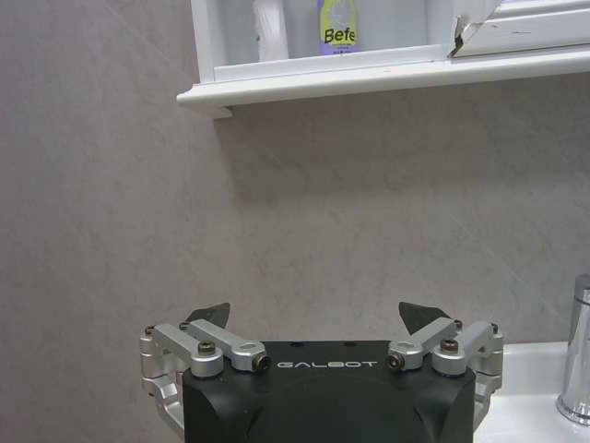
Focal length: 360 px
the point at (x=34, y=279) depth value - 582 millimeters
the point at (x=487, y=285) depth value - 532 millimeters
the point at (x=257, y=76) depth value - 409 millimeters
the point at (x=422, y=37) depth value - 481 millimeters
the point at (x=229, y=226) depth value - 546 millimeters
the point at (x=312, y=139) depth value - 515 millimeters
